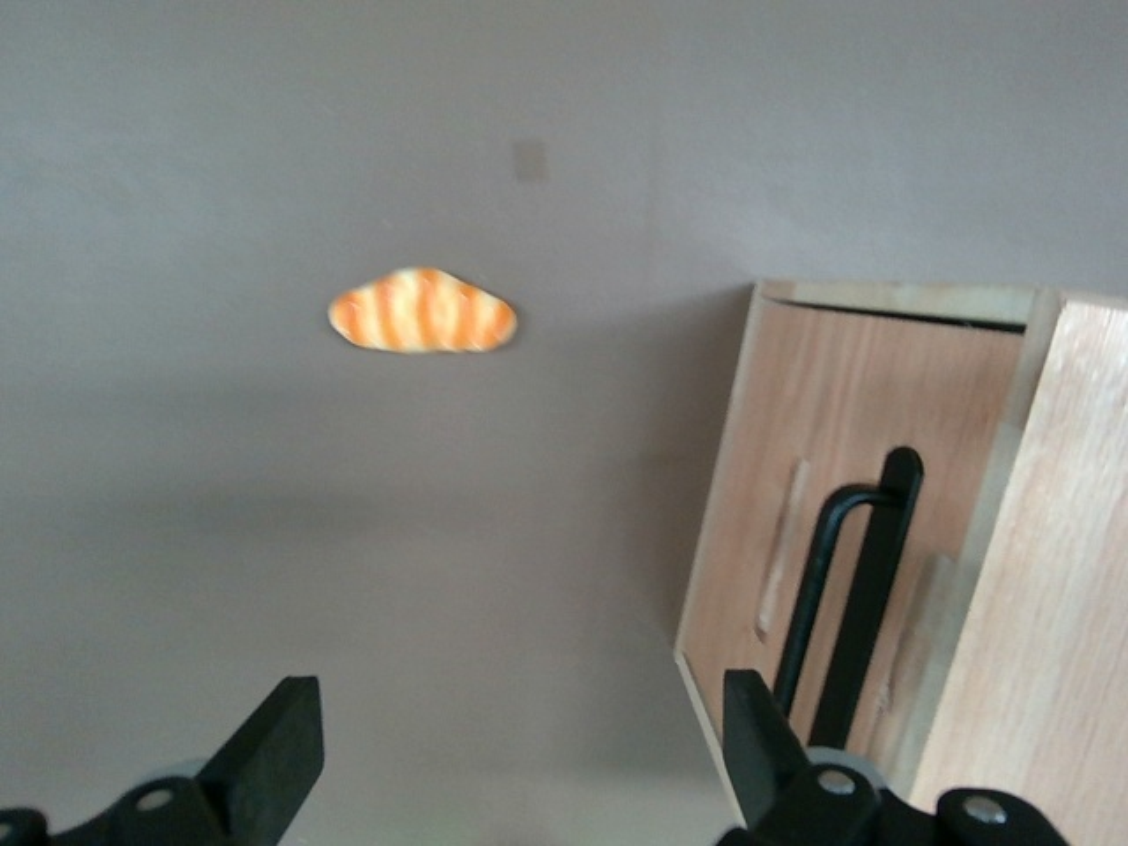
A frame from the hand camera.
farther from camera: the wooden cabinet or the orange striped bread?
orange striped bread
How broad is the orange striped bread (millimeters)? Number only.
61
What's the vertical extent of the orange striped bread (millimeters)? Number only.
36
